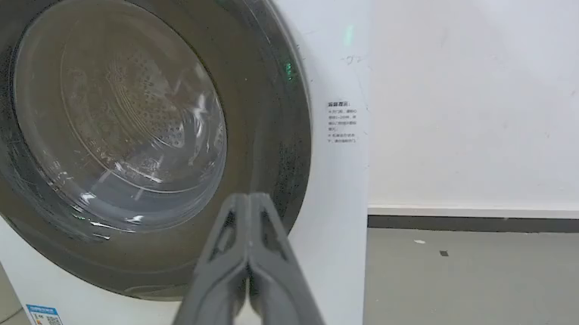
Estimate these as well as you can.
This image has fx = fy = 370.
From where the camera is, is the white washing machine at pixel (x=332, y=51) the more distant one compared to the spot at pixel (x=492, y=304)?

No

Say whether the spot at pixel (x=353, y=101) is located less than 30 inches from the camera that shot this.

Yes

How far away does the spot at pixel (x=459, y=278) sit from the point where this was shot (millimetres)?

About 859 millimetres

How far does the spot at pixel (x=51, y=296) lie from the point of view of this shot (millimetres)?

About 591 millimetres

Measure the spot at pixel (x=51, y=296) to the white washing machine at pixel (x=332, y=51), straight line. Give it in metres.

About 0.615 metres

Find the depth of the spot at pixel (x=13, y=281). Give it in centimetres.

About 58.9 centimetres

